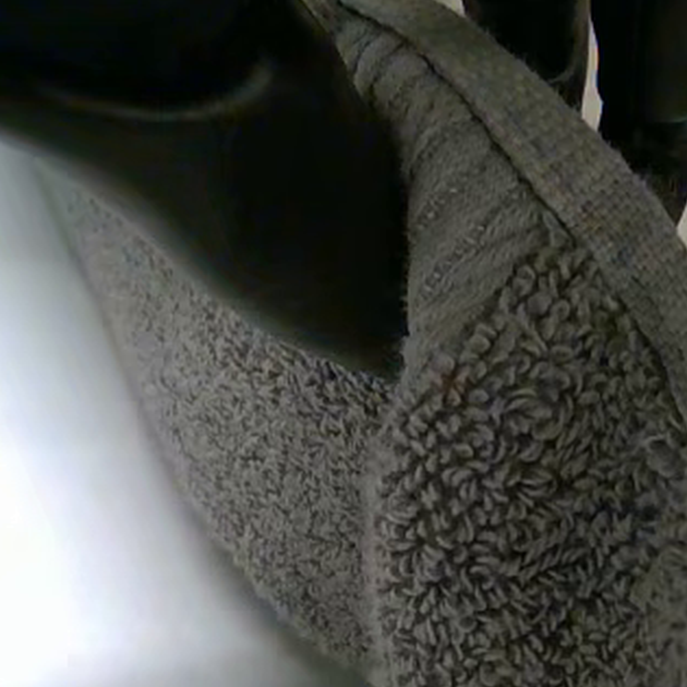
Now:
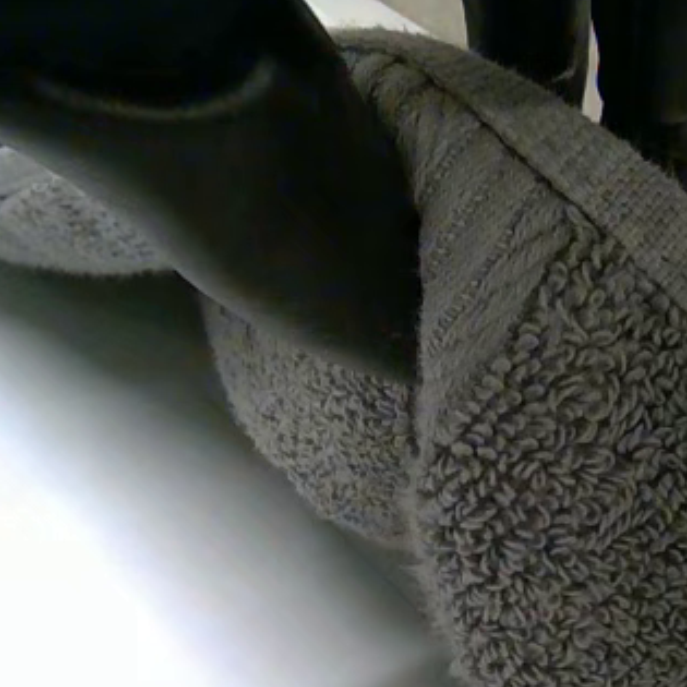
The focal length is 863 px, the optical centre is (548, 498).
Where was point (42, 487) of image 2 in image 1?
[25, 493]
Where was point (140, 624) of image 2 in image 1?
[93, 673]
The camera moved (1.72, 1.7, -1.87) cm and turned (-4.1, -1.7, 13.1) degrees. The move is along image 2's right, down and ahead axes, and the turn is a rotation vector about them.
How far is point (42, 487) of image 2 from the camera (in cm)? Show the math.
In image 1: (25, 493)
Lens distortion: small
Without the rotation = (25, 493) rotated by (4.1, 1.7, -13.1) degrees = (65, 546)
Disparity in y = 546 − 487 = 59 px
Pixels from centre = 546 − 498 = 48 px
Depth = (focal length × move down − pixels from centre × move ahead) / disparity = (863 × 1.7 − 48 × (-1.87)) / 59 = (1467.1 − (-89.76)) / 59 = 1556.86 / 59 = 26.4 cm
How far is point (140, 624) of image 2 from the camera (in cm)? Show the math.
In image 1: (93, 673)
Lens distortion: small
Without the rotation = (93, 673) rotated by (4.1, 1.7, -13.1) degrees = (175, 700)
Disparity in y = 700 − 624 = 76 px
Pixels from centre = 700 − 498 = 202 px
Depth = (focal length × move down − pixels from centre × move ahead) / disparity = (863 × 1.7 − 202 × (-1.87)) / 76 = (1467.1 − (-377.74)) / 76 = 1844.84 / 76 = 24.3 cm
